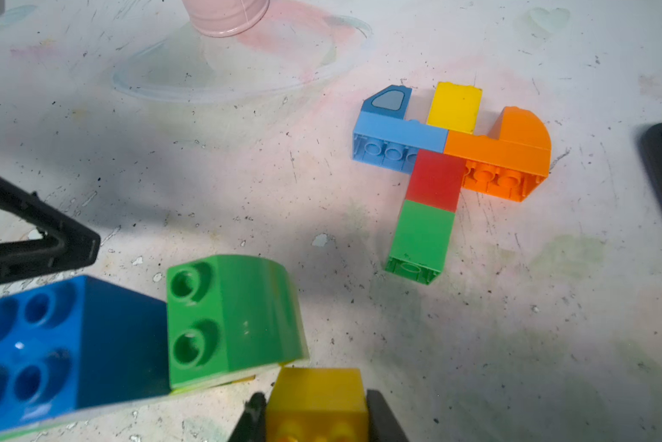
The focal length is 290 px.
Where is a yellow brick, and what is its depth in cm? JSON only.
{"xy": [318, 408], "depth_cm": 8.3}
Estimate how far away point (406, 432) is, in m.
0.171
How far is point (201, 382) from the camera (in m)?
0.079
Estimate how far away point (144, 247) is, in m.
0.238
